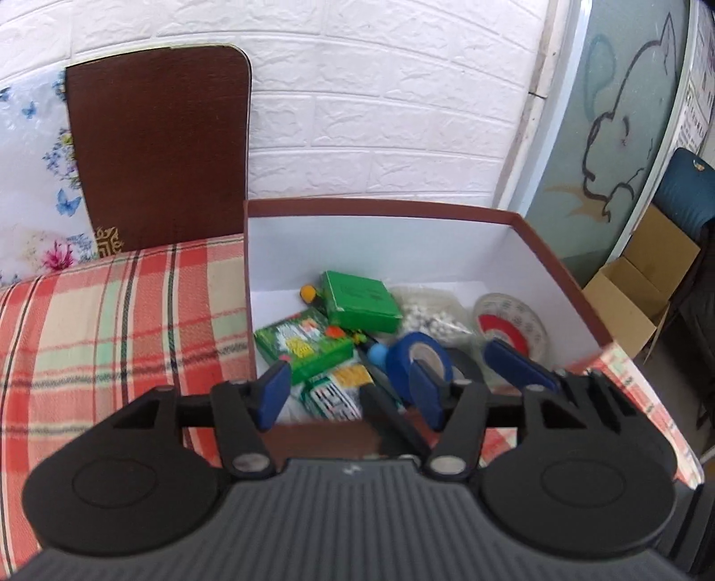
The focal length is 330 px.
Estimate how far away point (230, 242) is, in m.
0.375
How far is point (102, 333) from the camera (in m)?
0.253
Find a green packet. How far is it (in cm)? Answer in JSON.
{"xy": [304, 339], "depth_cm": 25.5}
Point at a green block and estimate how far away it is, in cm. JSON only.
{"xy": [361, 303], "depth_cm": 27.5}
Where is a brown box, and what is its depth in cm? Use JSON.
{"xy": [631, 285], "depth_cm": 101.9}
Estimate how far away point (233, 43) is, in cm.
27.0
